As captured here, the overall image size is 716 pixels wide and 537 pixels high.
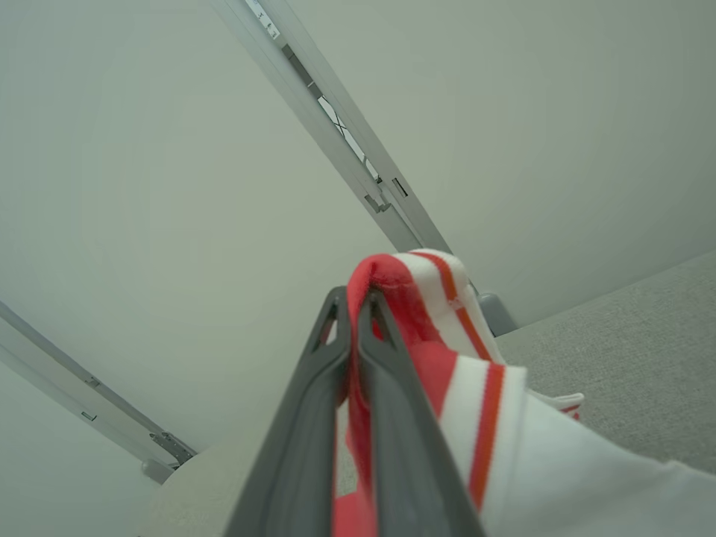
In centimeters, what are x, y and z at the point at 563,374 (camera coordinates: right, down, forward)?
(16.9, 8.7, 31.0)

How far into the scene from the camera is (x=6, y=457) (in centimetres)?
75.9

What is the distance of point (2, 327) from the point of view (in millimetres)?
849

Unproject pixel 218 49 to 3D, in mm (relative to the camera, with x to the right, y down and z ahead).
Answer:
(-201, -317, 518)

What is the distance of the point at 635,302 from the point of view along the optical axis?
1.090ft

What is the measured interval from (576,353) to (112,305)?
892 mm

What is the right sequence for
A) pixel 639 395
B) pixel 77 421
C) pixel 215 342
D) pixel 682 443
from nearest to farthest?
pixel 682 443 < pixel 639 395 < pixel 215 342 < pixel 77 421

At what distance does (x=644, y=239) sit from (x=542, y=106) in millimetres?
255

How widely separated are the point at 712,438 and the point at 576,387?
0.086 meters

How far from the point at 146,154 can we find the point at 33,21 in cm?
25.7

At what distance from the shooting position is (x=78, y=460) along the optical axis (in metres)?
0.870

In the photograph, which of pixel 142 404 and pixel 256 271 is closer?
pixel 256 271

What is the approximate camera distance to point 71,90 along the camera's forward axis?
579mm

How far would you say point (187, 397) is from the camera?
3.069ft

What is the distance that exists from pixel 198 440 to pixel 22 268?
629mm

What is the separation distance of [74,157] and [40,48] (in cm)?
17.7

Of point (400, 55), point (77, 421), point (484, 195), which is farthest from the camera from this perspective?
point (77, 421)

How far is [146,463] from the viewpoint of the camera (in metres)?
1.000

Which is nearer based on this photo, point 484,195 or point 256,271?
point 484,195

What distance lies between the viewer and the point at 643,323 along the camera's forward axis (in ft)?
1.005

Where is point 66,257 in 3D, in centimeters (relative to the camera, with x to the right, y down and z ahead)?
(-63.1, -2.3, 75.8)

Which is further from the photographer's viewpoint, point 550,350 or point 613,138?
point 613,138

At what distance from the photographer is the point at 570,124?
0.492m
